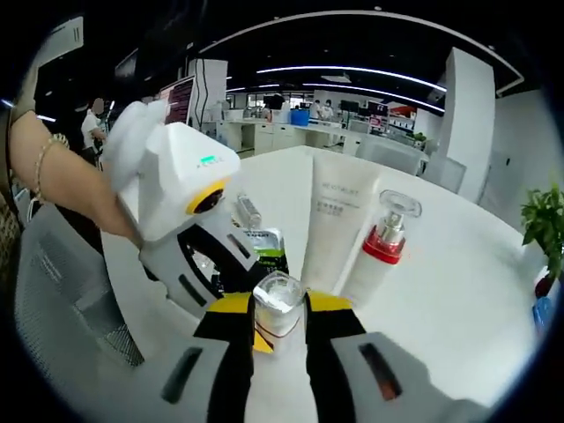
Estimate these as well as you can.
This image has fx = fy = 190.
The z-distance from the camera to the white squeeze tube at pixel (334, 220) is 159 millimeters.
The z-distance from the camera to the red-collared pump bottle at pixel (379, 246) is 135 millimeters.
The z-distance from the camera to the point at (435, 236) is 352 millimeters.
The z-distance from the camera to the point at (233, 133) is 3547 millimeters.
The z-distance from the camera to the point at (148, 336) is 147 millimeters.
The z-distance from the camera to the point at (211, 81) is 3709 millimeters.
